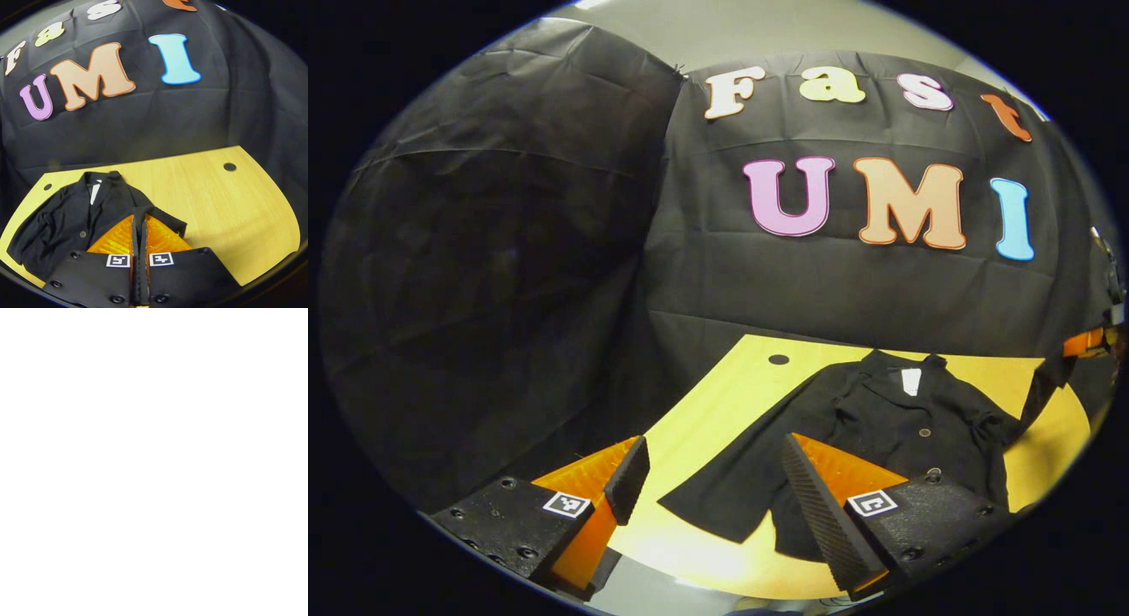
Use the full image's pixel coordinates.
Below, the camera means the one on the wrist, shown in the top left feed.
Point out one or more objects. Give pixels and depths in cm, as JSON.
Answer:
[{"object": "jacket", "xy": [65, 218], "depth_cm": 33.1}, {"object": "wooden table", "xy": [227, 205], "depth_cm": 33.1}]

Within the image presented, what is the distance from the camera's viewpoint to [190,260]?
5.6cm

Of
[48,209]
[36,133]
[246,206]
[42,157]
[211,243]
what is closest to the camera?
[211,243]

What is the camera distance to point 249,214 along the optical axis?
11.16 inches

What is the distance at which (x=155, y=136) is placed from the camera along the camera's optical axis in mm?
628

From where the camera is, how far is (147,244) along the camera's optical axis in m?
0.08

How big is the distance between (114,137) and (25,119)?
2.086ft

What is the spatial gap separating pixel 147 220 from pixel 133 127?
541 mm

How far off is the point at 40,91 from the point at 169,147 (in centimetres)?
77.3

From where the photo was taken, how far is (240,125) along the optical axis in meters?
0.56

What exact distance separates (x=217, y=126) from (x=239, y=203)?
0.39 m

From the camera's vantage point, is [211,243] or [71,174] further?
[71,174]

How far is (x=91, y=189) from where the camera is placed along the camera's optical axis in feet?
1.48

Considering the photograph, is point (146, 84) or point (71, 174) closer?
point (146, 84)

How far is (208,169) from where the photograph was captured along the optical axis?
492mm

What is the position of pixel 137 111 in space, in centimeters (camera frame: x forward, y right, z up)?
(57.8, -6.5, 20.8)

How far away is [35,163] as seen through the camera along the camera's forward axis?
74.3 cm

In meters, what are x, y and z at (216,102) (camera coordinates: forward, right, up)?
(0.522, 0.271, 0.253)
